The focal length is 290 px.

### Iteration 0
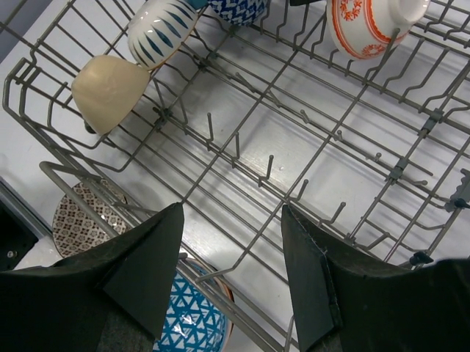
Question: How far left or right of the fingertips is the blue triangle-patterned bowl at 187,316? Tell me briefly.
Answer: Probably 5.7 cm to the left.


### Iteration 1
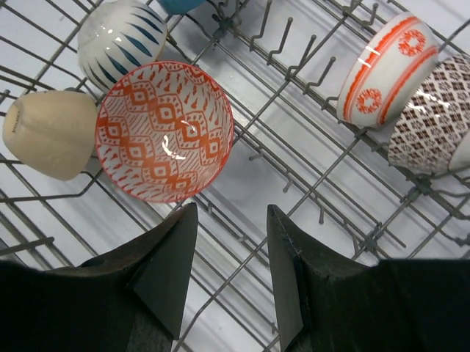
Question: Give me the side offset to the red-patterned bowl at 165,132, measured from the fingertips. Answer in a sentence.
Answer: My estimate is 6.9 cm to the left.

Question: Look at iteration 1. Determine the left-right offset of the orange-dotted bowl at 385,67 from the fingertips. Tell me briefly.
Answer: Something like 12.7 cm to the right.

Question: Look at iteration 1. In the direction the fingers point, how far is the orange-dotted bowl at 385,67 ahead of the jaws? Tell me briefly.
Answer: Roughly 14.3 cm ahead of the tips.

